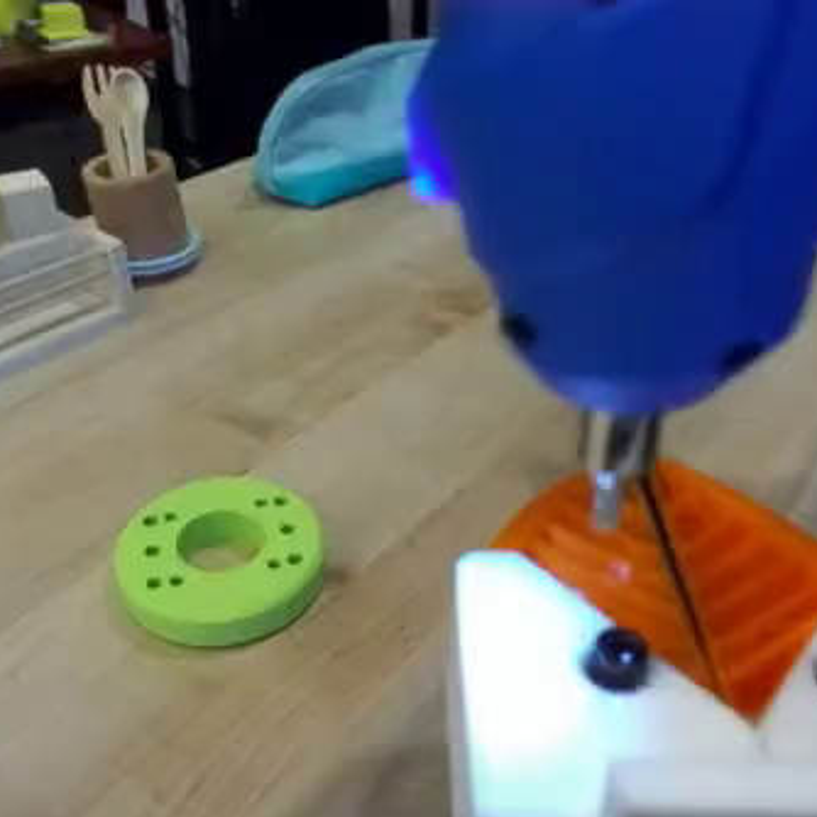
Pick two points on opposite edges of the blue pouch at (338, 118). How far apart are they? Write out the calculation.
True span: about 11.7 cm
Edge pixels: (324, 204), (350, 55)
Apparent span = sqrt((350 - 324)^2 + (204 - 55)^2) = 151 px
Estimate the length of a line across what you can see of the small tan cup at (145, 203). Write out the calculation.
True span: about 5.5 cm
Edge pixels: (95, 214), (179, 196)
Apparent span = sqrt((179 - 95)^2 + (214 - 196)^2) = 86 px
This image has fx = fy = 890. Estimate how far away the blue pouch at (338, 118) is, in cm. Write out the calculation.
Distance from the camera = focal length * true span / apparent span = 890 * 11.7 / 151 = 69.0 cm
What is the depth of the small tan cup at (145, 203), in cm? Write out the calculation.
Distance from the camera = focal length * true span / apparent span = 890 * 5.5 / 86 = 56.9 cm
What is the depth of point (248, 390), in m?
0.51
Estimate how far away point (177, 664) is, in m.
0.35
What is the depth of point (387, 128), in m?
0.73
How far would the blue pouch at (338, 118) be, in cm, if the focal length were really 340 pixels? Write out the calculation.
Distance from the camera = focal length * true span / apparent span = 340 * 11.7 / 151 = 26.3 cm
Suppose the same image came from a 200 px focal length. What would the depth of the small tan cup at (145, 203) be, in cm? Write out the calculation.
Distance from the camera = focal length * true span / apparent span = 200 * 5.5 / 86 = 12.8 cm
